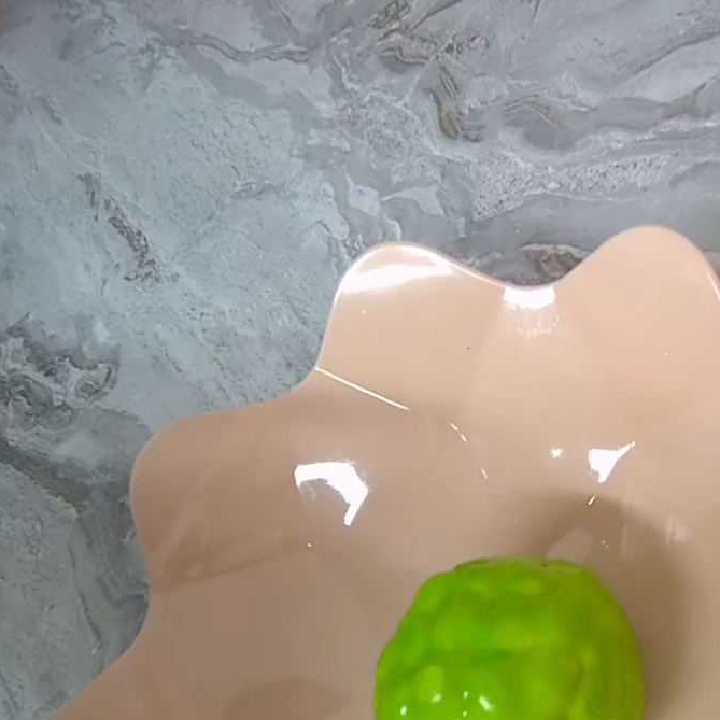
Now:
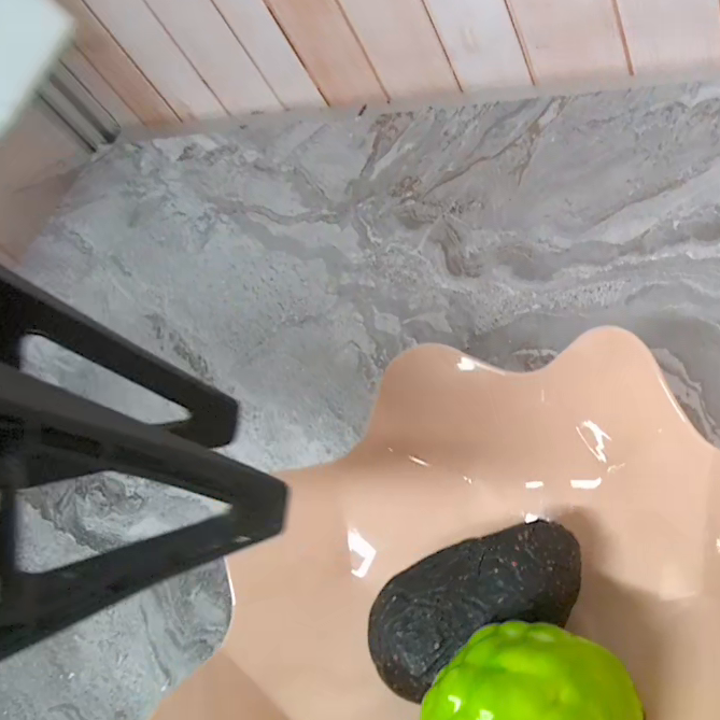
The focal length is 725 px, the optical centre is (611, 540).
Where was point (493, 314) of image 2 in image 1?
[497, 194]
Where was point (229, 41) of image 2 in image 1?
out of view
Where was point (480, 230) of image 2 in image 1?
[483, 78]
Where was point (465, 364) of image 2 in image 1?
[455, 268]
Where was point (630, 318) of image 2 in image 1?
[676, 207]
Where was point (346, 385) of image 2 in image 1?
[312, 280]
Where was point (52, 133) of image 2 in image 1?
out of view
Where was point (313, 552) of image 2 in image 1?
[262, 511]
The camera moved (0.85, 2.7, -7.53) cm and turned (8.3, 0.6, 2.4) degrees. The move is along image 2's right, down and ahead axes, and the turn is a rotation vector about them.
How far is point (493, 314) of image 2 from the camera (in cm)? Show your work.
Match in image 1: (497, 194)
Lens distortion: small, but non-square pixels can throw off triangulation
Depth ≈ 41.0 cm
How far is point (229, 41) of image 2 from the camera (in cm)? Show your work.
Match in image 1: out of view, so can't triangulate
Depth ≈ 58.2 cm
